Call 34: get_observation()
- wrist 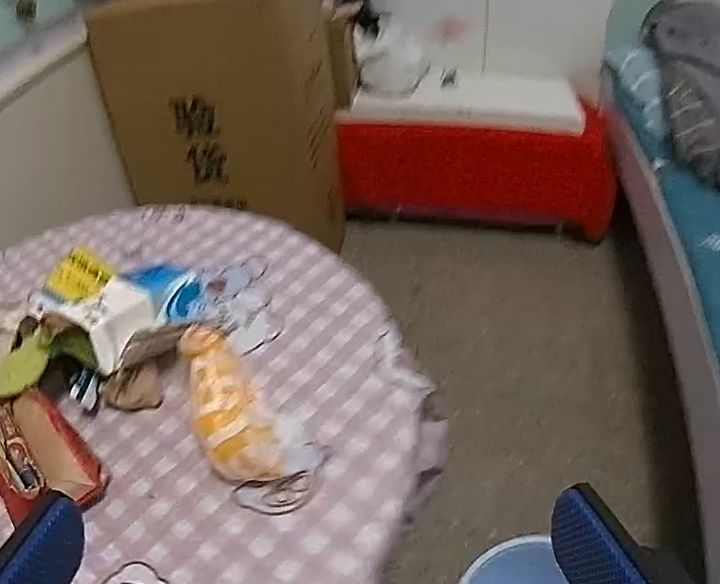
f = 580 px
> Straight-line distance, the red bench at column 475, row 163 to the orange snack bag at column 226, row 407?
1.30 meters
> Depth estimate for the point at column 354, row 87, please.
1.57 meters
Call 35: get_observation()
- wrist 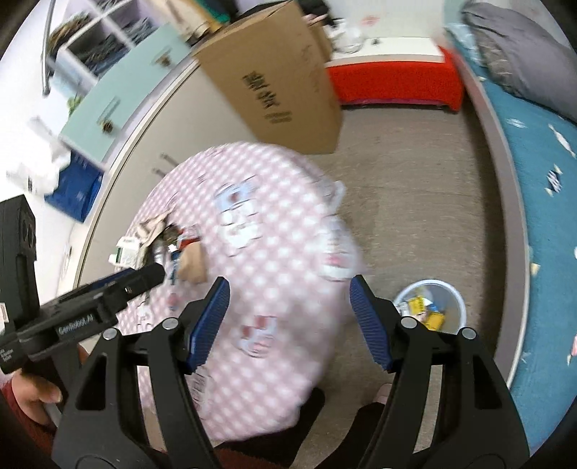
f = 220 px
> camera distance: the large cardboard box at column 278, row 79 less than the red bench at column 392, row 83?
Yep
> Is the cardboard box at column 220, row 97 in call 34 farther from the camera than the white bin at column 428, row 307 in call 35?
Yep
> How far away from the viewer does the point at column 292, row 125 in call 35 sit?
1.09 meters
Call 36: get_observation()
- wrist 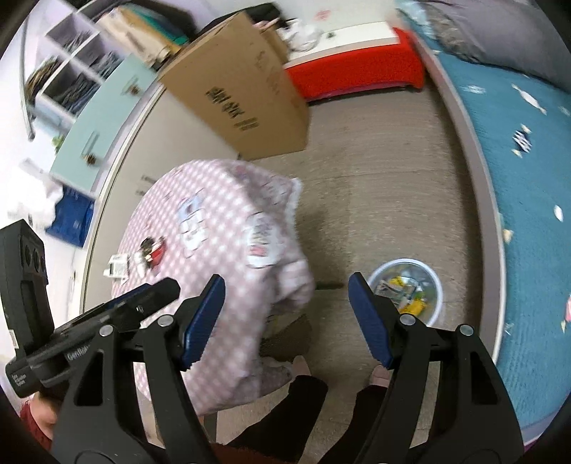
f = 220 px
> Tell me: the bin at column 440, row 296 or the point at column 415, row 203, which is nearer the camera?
The bin at column 440, row 296
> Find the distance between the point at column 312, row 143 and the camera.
1.25 meters
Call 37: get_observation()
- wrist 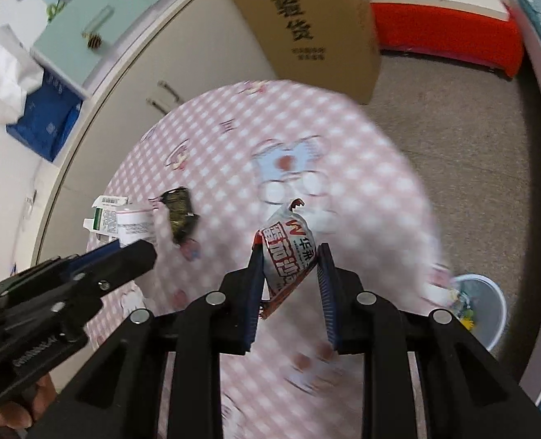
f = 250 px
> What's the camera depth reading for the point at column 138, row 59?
0.56 meters
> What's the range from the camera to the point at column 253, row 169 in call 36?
0.51 meters
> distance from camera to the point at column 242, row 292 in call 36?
0.27 meters
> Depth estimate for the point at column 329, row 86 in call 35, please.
1.05 meters
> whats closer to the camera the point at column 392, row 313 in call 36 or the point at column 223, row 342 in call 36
The point at column 392, row 313 in call 36
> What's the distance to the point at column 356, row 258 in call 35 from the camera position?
0.27 meters
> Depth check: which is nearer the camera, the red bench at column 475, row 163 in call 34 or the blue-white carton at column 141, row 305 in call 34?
The blue-white carton
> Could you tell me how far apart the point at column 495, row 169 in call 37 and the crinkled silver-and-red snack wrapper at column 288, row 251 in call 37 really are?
1.08 meters
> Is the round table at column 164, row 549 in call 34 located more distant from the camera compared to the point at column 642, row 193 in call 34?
Nope
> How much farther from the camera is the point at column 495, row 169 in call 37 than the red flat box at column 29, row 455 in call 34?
0.36 meters
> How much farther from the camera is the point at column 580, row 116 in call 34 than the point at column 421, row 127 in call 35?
0.42 meters
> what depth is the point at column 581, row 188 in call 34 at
1.53 meters
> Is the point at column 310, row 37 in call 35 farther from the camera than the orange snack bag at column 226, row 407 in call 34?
Yep
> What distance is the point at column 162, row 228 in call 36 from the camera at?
0.43 meters
